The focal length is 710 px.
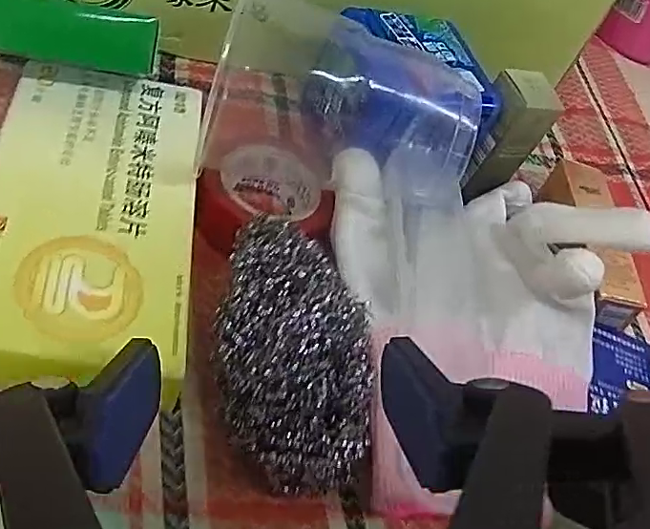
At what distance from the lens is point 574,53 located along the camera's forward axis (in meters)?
0.32

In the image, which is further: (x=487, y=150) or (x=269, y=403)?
(x=487, y=150)

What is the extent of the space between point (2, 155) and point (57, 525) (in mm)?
165

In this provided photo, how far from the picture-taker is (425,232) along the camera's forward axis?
24.0cm

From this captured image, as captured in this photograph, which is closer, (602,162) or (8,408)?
(8,408)

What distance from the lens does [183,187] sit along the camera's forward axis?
22.1 cm

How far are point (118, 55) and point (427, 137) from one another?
0.357 ft

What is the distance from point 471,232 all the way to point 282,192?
0.222 feet

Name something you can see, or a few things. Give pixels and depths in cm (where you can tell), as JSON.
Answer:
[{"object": "yellow medicine box", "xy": [83, 222], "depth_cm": 19.9}, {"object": "red tape roll", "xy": [264, 194], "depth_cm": 23.7}, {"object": "steel wool scrubber", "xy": [293, 364], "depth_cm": 18.2}, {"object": "tipped clear cup", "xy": [342, 96]}]

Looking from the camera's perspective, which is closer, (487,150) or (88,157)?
(88,157)

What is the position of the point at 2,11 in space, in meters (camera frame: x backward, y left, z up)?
(-0.201, 0.104, 0.080)

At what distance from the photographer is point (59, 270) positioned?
186 mm

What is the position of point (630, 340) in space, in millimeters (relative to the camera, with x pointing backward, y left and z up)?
(-259, -119, -32)

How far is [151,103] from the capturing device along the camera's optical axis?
239mm

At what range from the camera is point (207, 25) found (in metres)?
0.28

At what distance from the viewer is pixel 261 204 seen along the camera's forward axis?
0.23 metres

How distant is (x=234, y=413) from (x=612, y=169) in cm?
27.1

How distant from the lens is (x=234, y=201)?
0.749 ft
